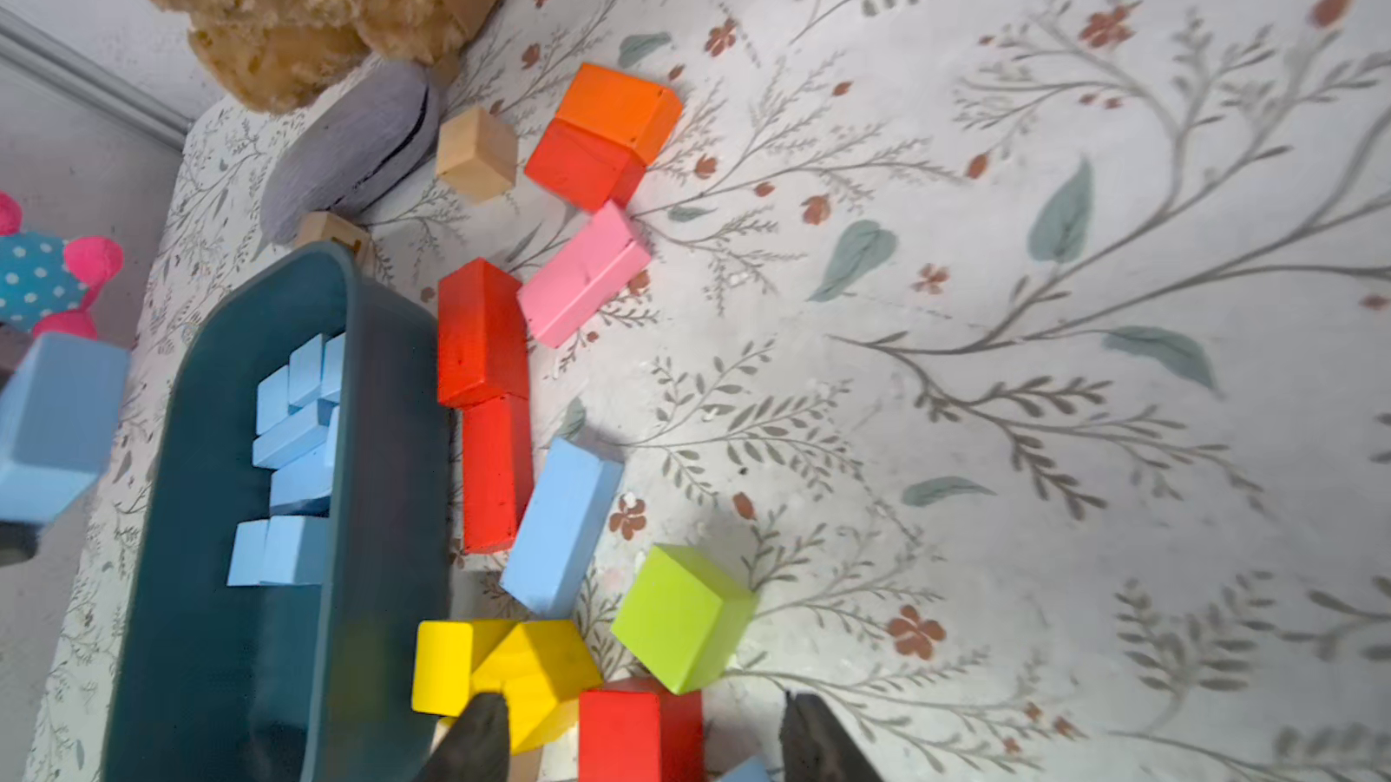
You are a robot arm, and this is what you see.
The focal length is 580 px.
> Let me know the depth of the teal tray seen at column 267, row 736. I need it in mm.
301 mm
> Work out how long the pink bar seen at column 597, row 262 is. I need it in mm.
61 mm
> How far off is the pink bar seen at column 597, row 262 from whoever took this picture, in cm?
24.9 cm
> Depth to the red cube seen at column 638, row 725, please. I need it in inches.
6.9 in
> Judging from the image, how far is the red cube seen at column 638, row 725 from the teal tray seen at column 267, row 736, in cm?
24.3 cm
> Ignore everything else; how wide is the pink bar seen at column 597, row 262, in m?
0.030 m
